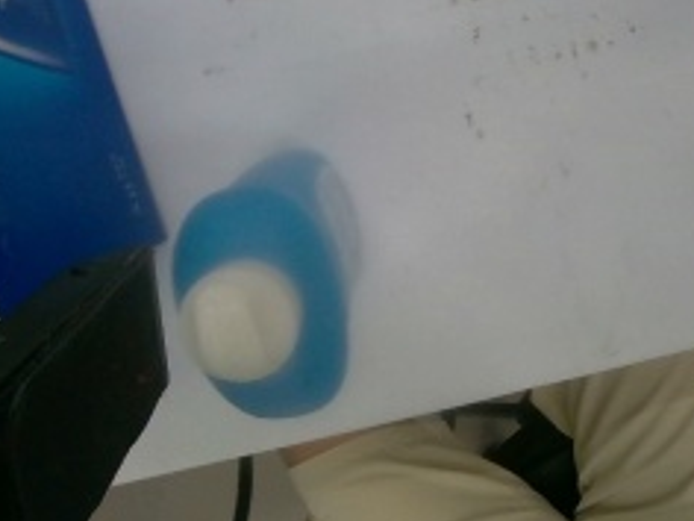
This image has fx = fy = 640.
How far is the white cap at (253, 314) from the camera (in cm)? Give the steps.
Real size ≈ 3.1 cm
Opposite edges: (195, 351), (295, 289)
Size in the image = √((295 − 195)² + (351 − 289)²) = 118 px
Depth = focal length × real size ÷ size in the image = 640 × 3.1 ÷ 118 = 16.8 cm
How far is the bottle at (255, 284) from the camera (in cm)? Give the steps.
Real size ≈ 5.5 cm
Opposite edges: (174, 284), (348, 284)
Size in the image = 348 − 174 = 174 px
Depth = focal length × real size ÷ size in the image = 640 × 5.5 ÷ 174 = 20.2 cm
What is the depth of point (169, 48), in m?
0.34
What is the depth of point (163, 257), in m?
0.36
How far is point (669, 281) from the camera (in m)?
0.37
